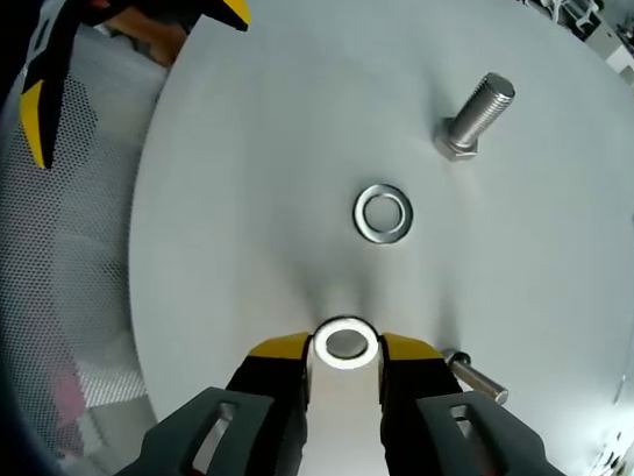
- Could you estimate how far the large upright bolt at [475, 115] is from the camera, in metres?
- 0.10 metres
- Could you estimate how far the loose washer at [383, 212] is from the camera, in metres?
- 0.14 metres
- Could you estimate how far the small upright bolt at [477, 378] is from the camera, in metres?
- 0.09 metres
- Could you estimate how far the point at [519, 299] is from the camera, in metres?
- 0.12 metres
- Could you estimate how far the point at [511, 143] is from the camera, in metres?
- 0.14 metres
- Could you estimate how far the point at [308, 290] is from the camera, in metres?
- 0.14 metres
